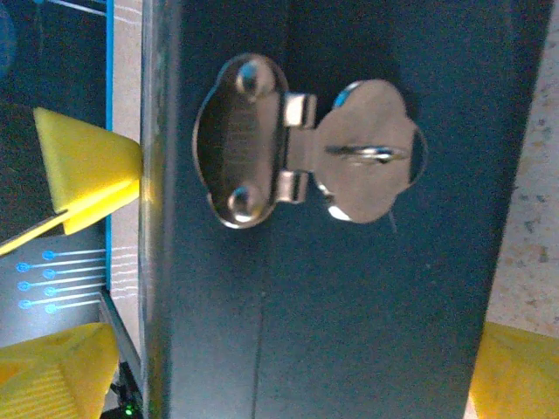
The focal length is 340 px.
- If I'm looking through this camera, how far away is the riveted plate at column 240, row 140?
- Around 6.0 cm.
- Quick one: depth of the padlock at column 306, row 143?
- Around 6.2 cm.
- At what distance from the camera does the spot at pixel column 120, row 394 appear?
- Around 53.1 cm.
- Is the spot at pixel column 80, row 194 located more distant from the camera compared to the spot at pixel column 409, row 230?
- Yes.
